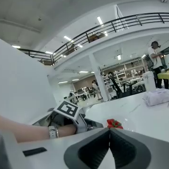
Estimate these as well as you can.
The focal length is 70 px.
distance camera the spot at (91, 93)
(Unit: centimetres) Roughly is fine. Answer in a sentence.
The distance from the camera to the spot at (91, 93) is 607 cm.
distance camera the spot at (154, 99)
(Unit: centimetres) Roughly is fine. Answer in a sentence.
The distance from the camera to the spot at (154, 99) is 27 cm.
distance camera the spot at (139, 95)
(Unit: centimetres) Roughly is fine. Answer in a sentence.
The distance from the camera to the spot at (139, 95) is 52 cm.
